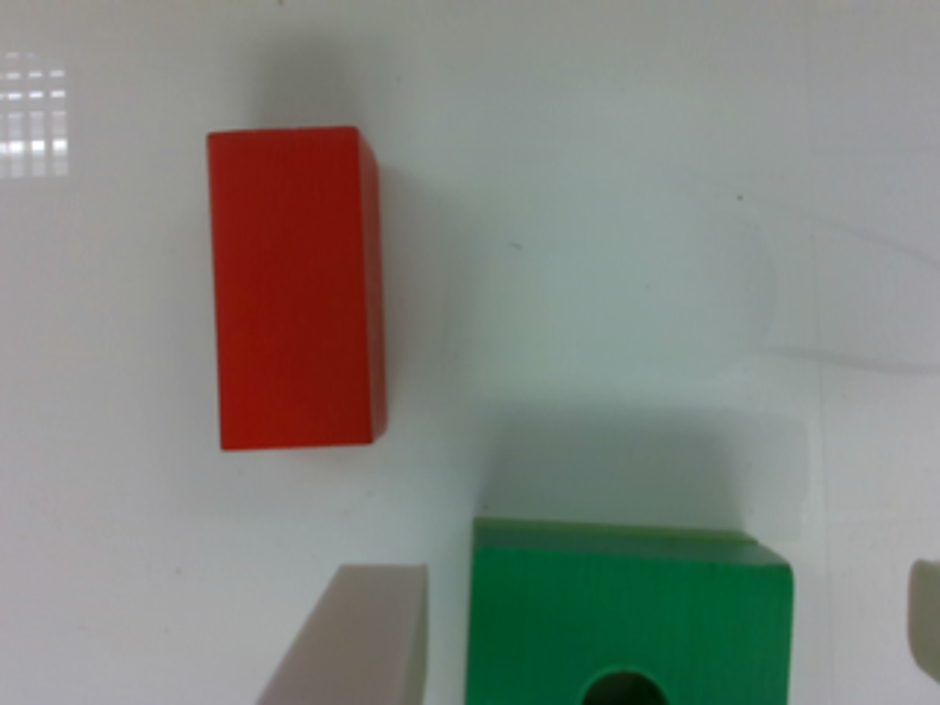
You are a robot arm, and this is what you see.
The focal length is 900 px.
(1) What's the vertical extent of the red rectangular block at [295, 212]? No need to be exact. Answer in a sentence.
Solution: Its top is 3 cm up.
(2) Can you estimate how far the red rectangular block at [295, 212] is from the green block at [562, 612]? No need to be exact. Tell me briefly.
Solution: 9 cm or so.
